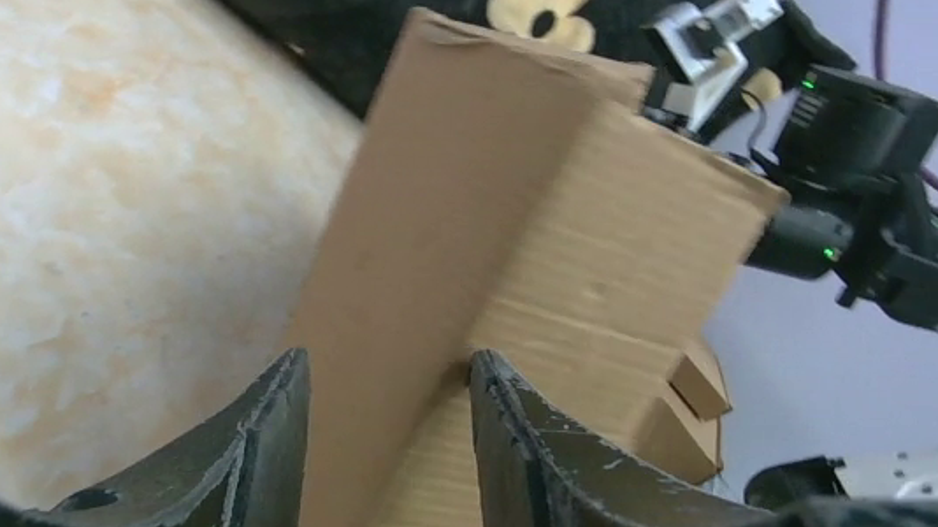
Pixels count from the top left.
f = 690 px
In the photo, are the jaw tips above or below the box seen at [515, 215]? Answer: below
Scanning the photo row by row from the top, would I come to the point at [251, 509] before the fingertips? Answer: no
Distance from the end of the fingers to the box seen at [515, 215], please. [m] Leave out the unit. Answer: 0.041
